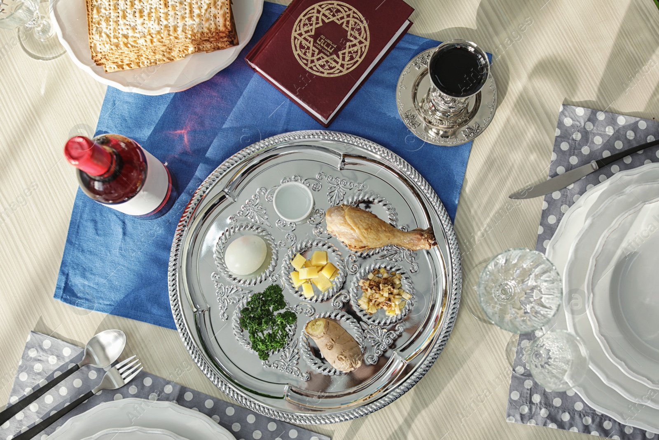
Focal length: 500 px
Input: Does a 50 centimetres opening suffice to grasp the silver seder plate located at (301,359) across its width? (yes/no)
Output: yes
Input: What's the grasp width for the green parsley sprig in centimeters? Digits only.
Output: 6.4
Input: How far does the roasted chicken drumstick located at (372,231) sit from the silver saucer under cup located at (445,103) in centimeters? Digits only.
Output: 16.5
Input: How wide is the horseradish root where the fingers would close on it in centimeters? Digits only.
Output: 4.0
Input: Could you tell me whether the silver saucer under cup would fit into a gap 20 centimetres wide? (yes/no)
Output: yes
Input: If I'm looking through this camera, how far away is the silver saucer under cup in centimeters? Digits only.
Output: 56.2
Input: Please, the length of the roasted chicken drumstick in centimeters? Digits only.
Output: 12.7
